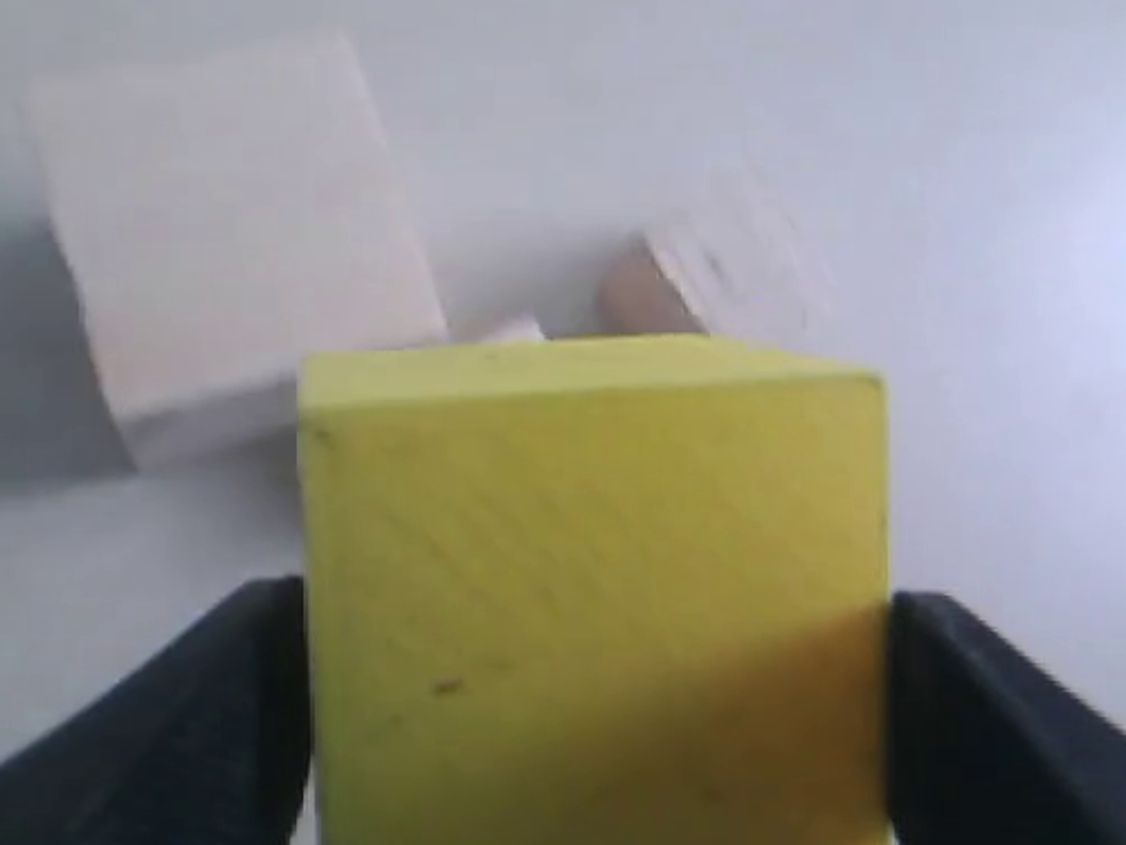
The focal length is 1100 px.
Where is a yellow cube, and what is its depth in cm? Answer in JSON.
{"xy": [598, 556], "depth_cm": 10.8}
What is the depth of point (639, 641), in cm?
11.0
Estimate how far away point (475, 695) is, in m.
0.10
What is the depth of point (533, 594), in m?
0.11
